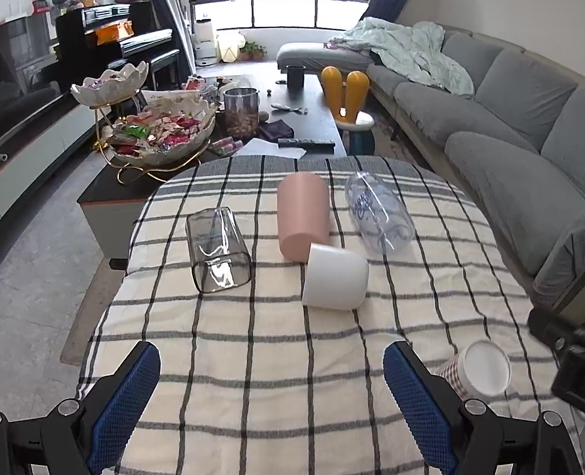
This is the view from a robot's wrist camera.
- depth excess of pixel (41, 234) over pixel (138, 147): 20.2 inches
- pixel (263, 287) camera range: 14.1 inches
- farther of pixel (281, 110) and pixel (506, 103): pixel (506, 103)
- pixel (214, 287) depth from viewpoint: 13.8 inches
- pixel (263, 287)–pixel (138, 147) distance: 19.8 inches
